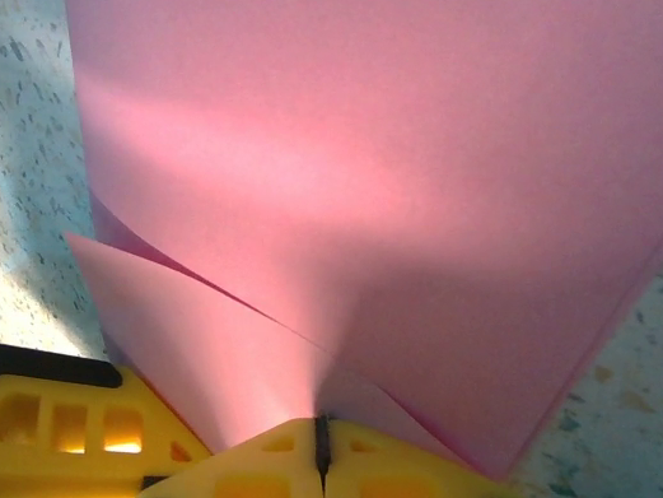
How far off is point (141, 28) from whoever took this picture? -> The depth is 8.0 centimetres.
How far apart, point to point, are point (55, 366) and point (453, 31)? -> It's about 10.5 centimetres.
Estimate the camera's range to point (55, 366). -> Looks like 10.8 centimetres.
